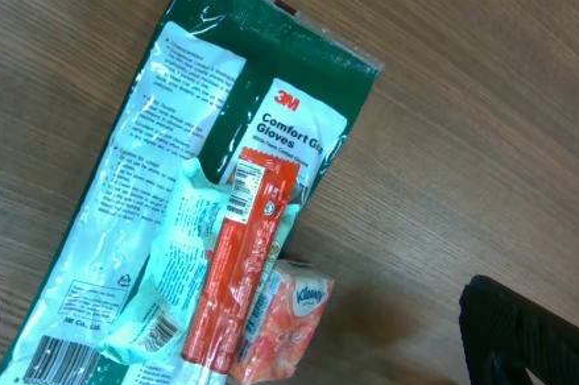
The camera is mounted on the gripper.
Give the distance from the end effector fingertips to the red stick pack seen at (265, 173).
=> 5.4 inches.
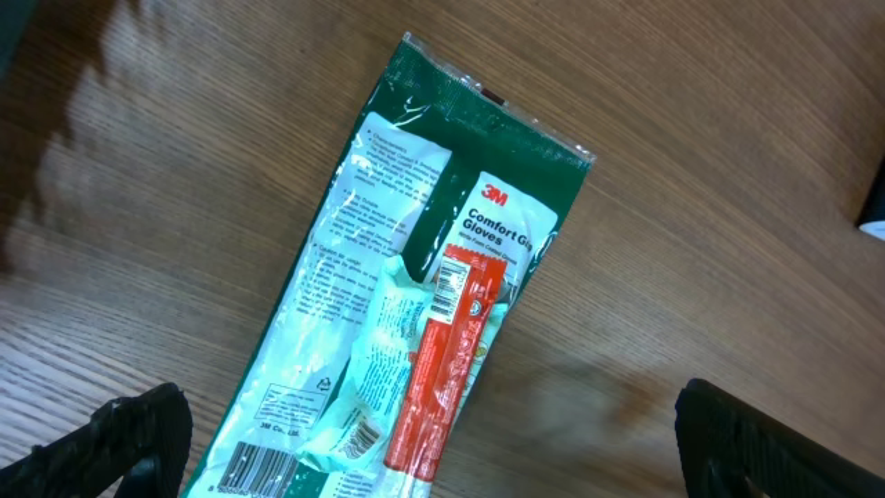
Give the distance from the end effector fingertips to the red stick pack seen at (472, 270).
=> 5.4 inches.
